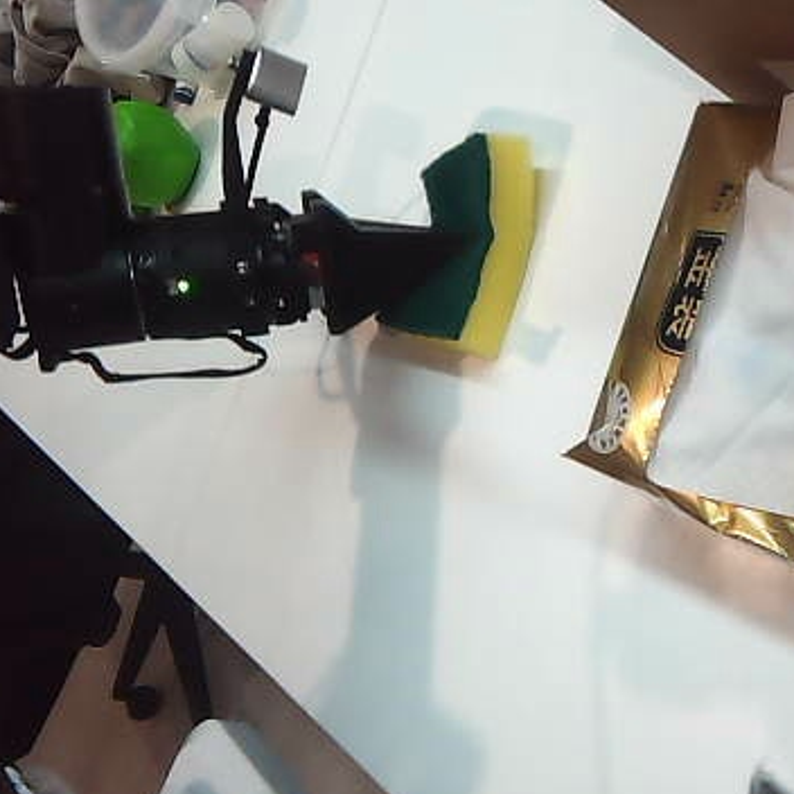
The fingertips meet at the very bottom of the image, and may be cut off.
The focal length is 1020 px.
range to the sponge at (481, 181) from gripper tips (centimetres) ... 42.7
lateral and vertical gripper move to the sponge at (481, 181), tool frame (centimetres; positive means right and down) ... -1.4, 9.2
